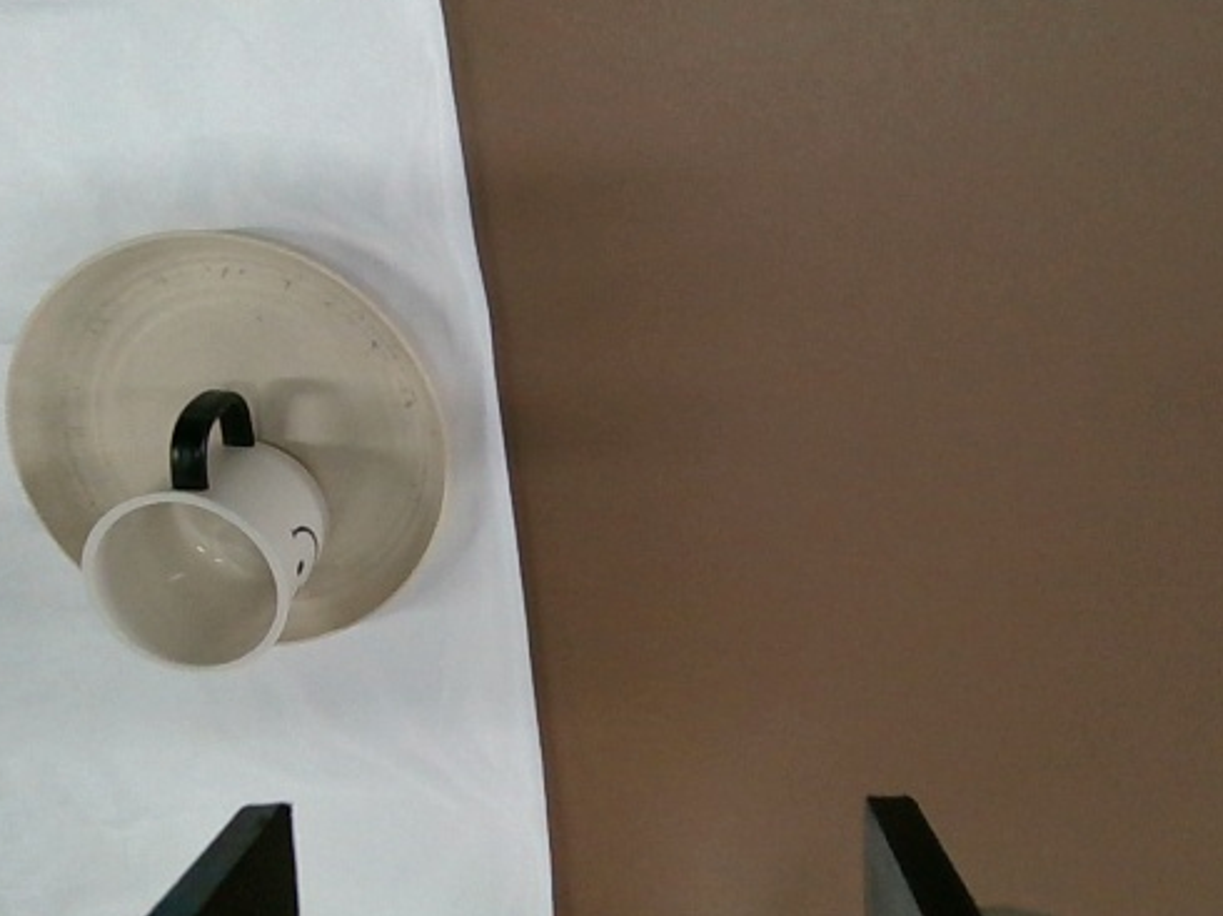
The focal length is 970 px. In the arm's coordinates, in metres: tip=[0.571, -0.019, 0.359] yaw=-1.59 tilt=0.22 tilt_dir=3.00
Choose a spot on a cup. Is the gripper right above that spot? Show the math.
Cup: pixel (198, 562)
Where the gripper would land: (635, 352)
Gap right in the picture ≈ -0.245 m
Gap up in the picture ≈ -0.115 m
Picture right, in the arm's axes = (cos(yaw), sin(yaw)) = (cos(-1.59), sin(-1.59)) = (-0.019, -1.000)
Picture up, in the arm's axes = (-sin(yaw), cos(yaw)) = (1.000, -0.019)
Move = gap right * picture right + gap up * picture up = -0.245 * (-0.019, -1.000) + (-0.115) * (1.000, -0.019) = (-0.110, 0.247) m
Goal = tip + move = (0.571, -0.019) + (-0.110, 0.247) = (0.461, 0.228) m
Length of the move = sqrt((-0.110)^2 + 0.247^2) = 0.270 m
Lined up (within 0.02 m)? 0.270 >= 0.02, so no
